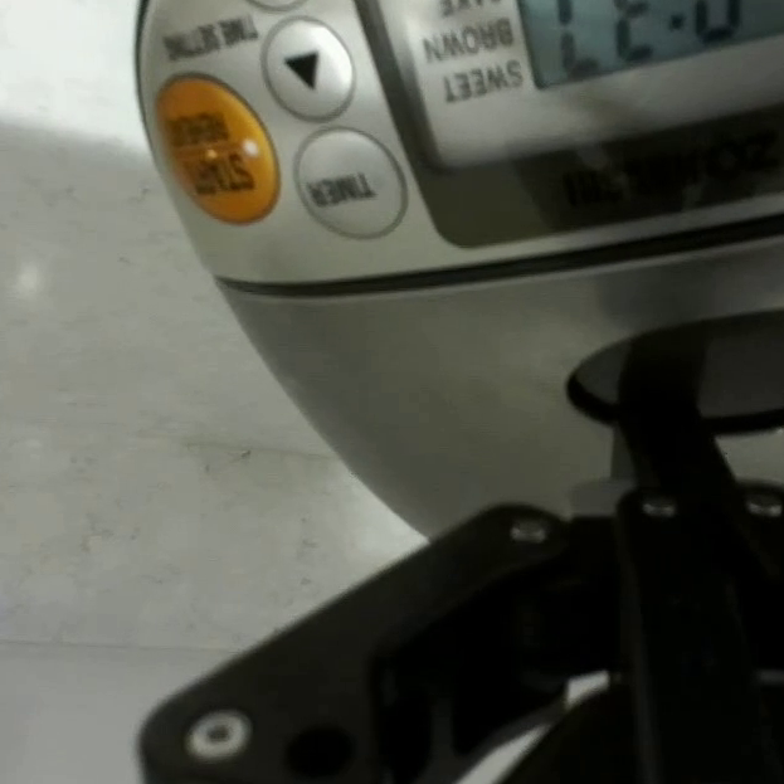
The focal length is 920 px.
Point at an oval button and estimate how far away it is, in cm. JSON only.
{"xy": [213, 134], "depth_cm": 14.9}
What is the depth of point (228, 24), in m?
0.137
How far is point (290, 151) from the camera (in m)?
0.145
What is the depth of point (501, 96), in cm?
13.4
